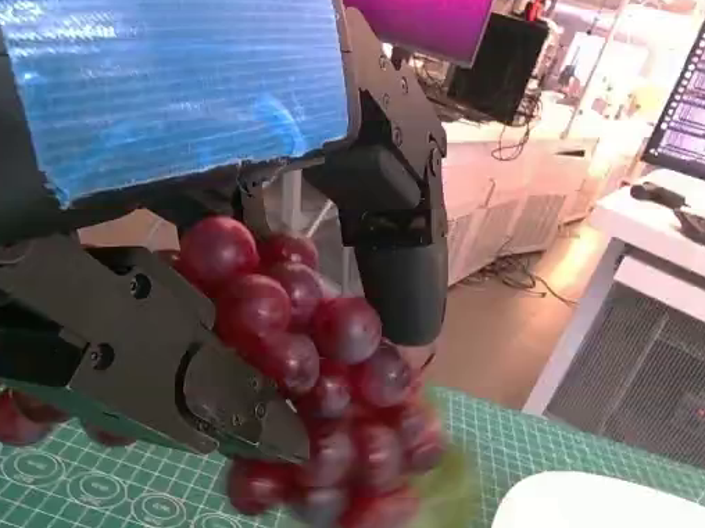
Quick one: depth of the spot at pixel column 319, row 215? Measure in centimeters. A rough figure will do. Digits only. 182
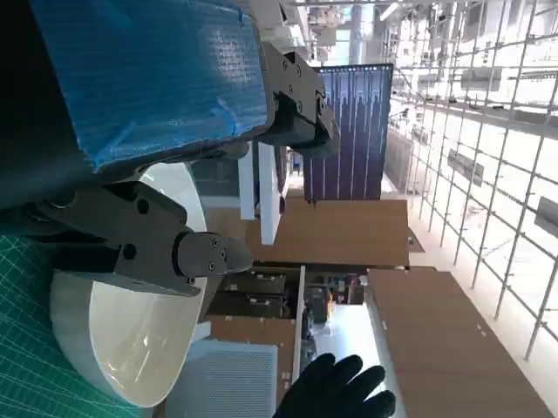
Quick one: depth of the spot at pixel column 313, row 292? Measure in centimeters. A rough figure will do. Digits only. 377
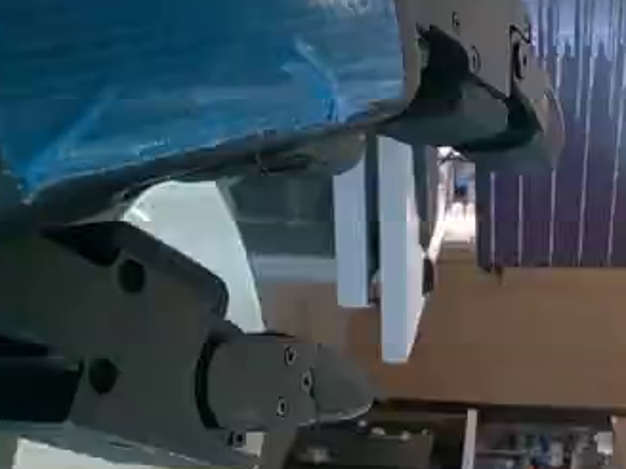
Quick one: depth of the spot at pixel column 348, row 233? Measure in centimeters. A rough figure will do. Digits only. 141
